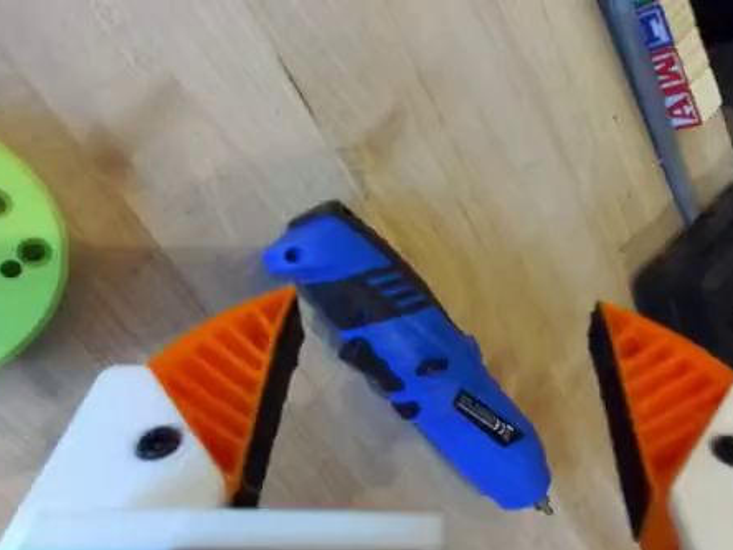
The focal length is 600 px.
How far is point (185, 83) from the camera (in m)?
0.247
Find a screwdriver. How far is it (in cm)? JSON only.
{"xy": [401, 357], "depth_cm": 27.5}
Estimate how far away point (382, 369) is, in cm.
27.6
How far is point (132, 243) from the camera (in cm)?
23.9
